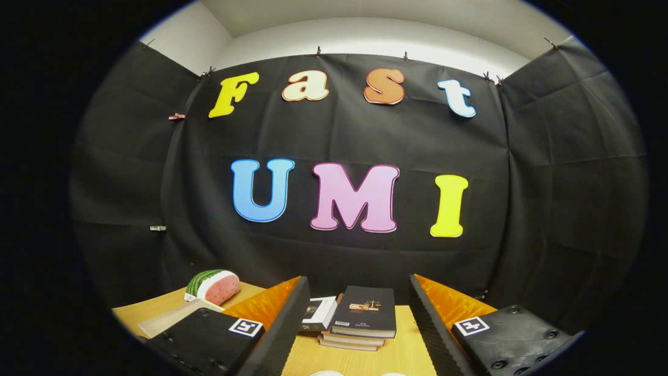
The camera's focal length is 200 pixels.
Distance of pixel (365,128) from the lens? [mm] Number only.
869
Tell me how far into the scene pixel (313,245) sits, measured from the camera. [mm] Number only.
837
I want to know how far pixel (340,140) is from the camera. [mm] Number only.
875
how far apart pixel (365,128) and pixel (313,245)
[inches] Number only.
25.0
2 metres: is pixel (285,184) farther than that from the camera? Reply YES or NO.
NO
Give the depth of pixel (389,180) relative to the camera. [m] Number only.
0.831
